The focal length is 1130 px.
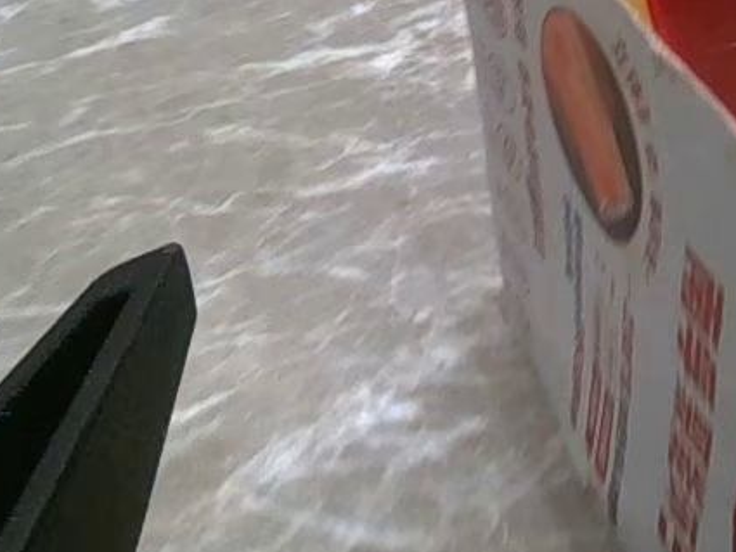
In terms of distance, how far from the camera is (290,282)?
0.710ft

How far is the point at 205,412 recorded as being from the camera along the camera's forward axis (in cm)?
19.7

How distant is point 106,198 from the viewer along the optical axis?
0.248 metres

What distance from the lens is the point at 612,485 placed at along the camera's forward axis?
0.154 meters

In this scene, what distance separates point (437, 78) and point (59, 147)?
8.6 cm

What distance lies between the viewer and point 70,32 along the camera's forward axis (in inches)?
12.06

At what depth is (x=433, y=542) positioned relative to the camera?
0.167 m

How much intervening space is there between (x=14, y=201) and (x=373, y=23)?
0.092 m

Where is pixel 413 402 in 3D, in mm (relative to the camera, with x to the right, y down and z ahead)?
(8, 21, 188)

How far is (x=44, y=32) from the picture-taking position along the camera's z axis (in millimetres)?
309

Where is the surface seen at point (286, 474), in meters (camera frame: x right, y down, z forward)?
(-0.013, 0.032, 0.183)

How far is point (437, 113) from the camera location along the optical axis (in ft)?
0.812

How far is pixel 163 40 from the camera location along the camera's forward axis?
29.4 cm

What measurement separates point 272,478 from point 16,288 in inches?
3.08

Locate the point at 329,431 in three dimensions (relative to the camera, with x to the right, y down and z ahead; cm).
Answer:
(-0.6, 2.5, 18.7)
